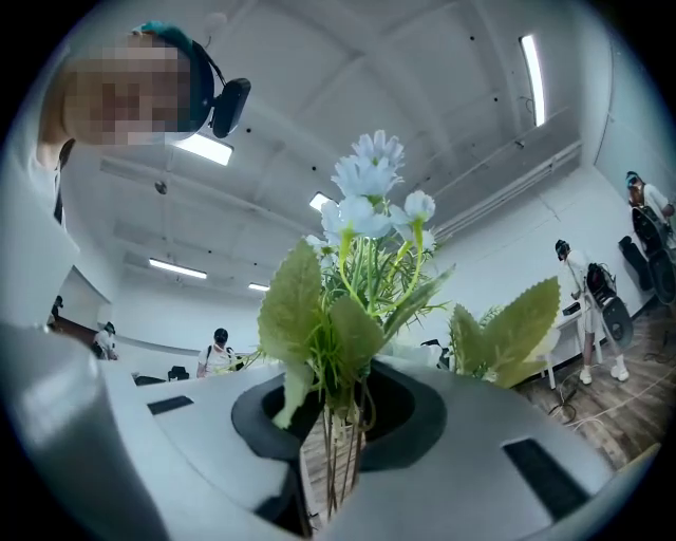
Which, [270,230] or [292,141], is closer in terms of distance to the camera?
[292,141]

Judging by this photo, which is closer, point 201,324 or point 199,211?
point 199,211

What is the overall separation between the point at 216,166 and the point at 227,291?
3861mm

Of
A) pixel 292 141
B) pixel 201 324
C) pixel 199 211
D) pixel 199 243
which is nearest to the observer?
pixel 292 141

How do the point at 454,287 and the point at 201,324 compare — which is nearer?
the point at 454,287

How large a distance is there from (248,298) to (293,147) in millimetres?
4676

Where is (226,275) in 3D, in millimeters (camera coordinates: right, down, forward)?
(-3229, 23, 3974)

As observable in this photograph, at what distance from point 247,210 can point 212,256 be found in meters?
1.72

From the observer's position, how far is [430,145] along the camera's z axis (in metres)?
2.23

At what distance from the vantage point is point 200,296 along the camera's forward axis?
3916mm

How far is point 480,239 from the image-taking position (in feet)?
8.40

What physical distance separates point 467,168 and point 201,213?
557.4 cm

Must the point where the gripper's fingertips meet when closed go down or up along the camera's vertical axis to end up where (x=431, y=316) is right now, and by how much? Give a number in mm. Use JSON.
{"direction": "down", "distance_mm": 797}

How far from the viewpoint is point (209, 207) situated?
2358 mm

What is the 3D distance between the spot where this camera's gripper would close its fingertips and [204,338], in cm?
548.5

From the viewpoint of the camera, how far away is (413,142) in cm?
218.6

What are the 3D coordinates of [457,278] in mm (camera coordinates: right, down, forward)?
(2292, 78, 2754)

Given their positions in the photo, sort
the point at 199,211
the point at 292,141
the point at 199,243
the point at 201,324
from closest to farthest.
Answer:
1. the point at 292,141
2. the point at 199,211
3. the point at 199,243
4. the point at 201,324

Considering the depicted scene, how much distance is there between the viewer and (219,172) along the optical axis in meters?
1.99

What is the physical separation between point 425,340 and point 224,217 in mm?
4656

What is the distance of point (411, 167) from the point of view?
2599 millimetres

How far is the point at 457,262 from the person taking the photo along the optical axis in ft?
9.25

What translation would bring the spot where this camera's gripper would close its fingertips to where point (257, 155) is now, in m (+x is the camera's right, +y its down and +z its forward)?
(-1.285, -1.880, 1.870)

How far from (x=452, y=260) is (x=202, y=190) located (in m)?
4.87

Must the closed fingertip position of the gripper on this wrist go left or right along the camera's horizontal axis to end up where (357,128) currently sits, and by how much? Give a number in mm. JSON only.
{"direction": "right", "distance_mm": 256}

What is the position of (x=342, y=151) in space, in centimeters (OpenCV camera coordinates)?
(2.6, -197.7, 221.6)

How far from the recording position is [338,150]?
2.19 metres
